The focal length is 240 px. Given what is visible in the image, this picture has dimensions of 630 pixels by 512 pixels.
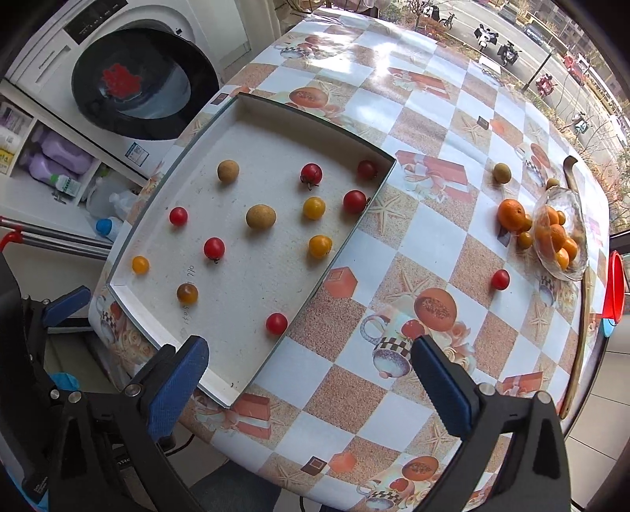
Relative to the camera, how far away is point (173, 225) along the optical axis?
9.92 inches

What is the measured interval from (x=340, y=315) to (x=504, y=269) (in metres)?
0.207

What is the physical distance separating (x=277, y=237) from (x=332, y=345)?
120 millimetres

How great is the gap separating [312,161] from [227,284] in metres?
0.159

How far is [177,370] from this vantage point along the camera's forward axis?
80mm

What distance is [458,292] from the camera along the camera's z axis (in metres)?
0.222

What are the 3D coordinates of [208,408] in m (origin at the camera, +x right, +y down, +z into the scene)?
(-0.114, 0.156, 0.223)

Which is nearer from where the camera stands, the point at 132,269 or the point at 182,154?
the point at 182,154

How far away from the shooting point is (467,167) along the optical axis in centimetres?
23.6

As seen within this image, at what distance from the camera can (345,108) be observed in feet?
0.842

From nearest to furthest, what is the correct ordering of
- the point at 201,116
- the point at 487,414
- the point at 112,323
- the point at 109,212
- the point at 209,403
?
the point at 487,414, the point at 209,403, the point at 112,323, the point at 201,116, the point at 109,212

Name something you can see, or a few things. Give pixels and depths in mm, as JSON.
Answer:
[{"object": "red tomato", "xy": [500, 279], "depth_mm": 203}, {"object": "larger orange", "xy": [511, 214], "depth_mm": 200}, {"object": "tan fruit", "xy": [501, 172], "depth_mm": 214}, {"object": "dark brownish tomato", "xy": [187, 293], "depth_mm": 221}, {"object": "white tray", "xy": [165, 185], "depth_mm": 233}, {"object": "yellow tomato", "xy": [319, 245], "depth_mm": 221}]

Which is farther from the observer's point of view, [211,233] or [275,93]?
[275,93]

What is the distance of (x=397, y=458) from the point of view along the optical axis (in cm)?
20.3

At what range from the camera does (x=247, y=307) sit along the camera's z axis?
23.4 cm

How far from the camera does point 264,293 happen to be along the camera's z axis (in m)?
0.234

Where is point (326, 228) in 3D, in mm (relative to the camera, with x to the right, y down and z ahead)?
(17, -40, 238)

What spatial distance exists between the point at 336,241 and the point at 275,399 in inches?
6.88
